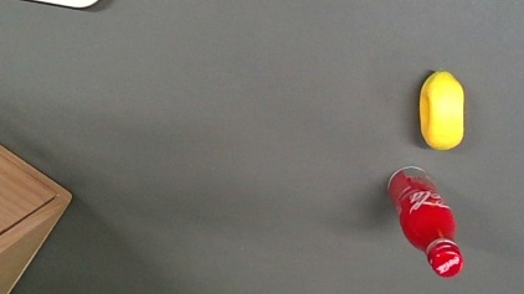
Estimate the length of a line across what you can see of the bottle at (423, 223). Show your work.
Physical size ≈ 4.9 cm
Opposite edges: (406, 235), (448, 208)
Apparent size = sqrt((448 - 406)^2 + (235 - 208)^2) = 50 px
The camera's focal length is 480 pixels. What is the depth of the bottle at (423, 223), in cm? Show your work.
Distance = focal length * physical size / apparent size = 480 * 4.9 / 50 = 47.0 cm
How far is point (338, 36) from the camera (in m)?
0.52
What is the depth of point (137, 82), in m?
0.54
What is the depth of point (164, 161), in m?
0.57
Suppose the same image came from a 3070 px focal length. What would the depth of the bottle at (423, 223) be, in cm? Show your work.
Distance = focal length * physical size / apparent size = 3070 * 4.9 / 50 = 300.9 cm
